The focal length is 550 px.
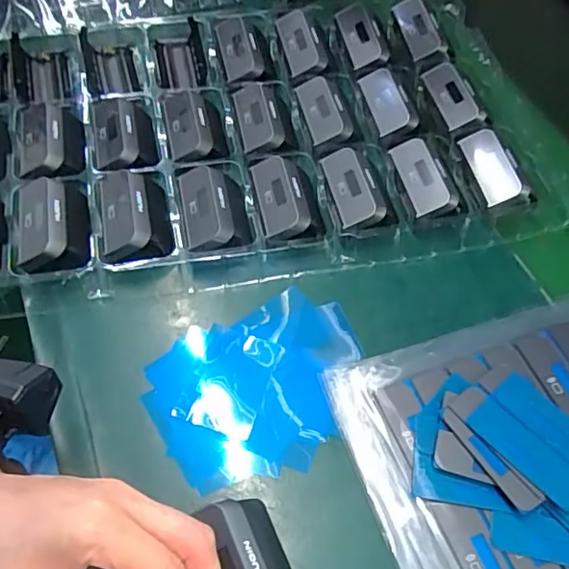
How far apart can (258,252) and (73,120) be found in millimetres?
212

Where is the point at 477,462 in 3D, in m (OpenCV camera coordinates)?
(0.110, 0.102, 0.302)

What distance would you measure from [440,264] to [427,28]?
26.6 centimetres

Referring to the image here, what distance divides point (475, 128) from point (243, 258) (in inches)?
9.23

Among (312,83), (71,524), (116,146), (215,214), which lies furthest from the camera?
(312,83)

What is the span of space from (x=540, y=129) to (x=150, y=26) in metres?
0.376

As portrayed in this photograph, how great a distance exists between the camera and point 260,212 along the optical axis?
426mm

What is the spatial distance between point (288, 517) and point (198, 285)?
0.178 m

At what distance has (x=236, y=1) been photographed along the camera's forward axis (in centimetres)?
63.1

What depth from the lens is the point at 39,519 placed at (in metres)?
0.217

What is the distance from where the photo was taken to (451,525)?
11.37 inches

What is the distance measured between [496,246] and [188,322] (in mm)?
246

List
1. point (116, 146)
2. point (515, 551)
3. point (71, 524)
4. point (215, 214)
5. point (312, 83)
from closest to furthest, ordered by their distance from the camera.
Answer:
point (71, 524)
point (515, 551)
point (215, 214)
point (116, 146)
point (312, 83)

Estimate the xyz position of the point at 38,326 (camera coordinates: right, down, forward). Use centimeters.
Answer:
(-17.0, 3.1, 38.0)

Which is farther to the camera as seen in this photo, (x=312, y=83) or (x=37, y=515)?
(x=312, y=83)

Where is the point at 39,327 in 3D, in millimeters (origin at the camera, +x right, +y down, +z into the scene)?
(-170, 31, 380)

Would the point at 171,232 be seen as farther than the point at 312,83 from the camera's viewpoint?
No

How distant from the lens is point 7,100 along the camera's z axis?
49.4 centimetres

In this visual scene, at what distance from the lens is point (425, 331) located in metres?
0.374

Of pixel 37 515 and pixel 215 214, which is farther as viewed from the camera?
pixel 215 214

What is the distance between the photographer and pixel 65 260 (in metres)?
0.386

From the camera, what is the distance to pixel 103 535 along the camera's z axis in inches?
8.37

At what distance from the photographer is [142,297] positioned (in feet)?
1.296
